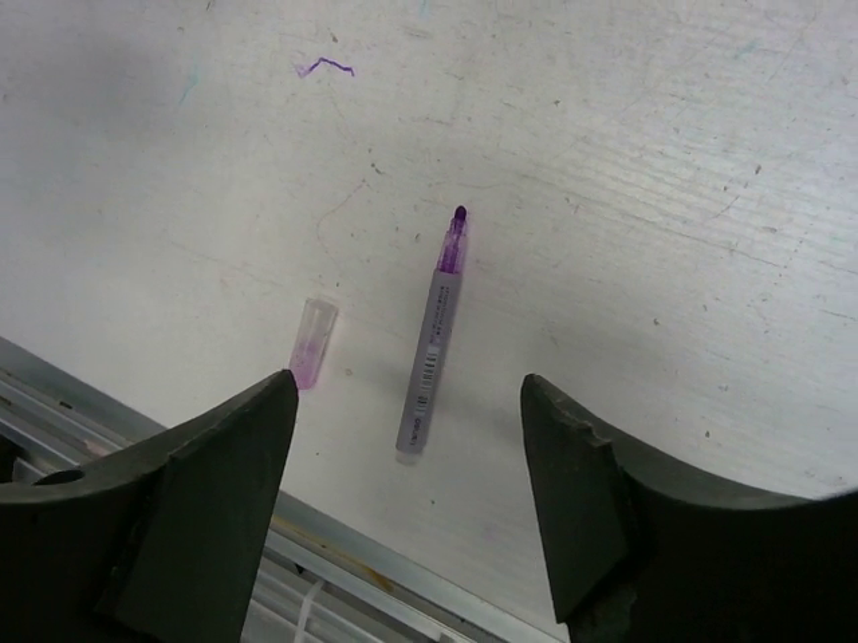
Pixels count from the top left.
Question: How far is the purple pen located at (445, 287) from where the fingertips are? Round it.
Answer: 6 centimetres, roughly.

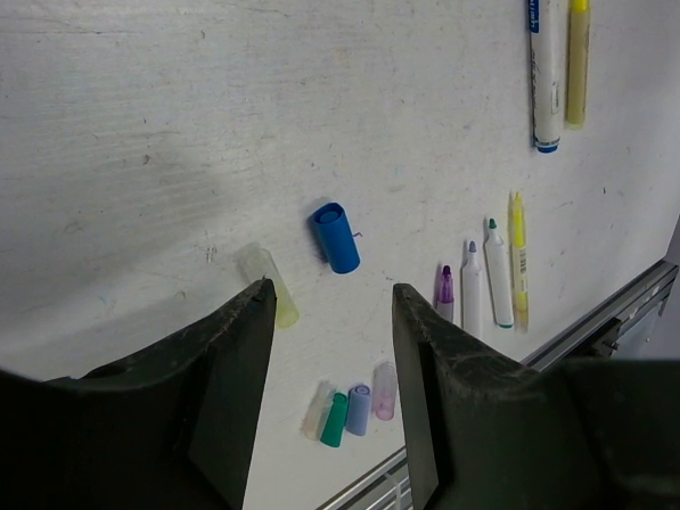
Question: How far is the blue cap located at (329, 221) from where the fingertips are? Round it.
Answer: 5 centimetres, roughly.

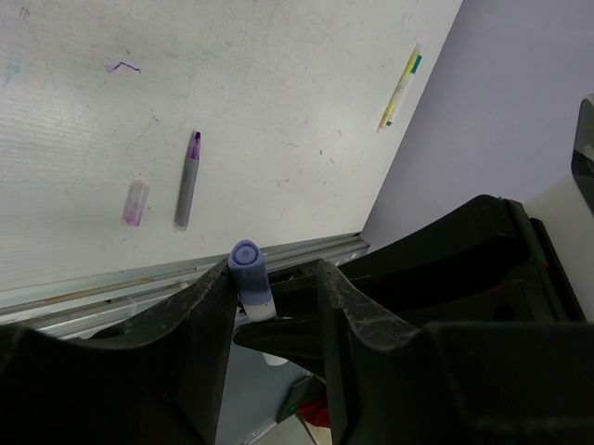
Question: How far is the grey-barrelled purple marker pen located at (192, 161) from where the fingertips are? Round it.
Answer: 24 centimetres, roughly.

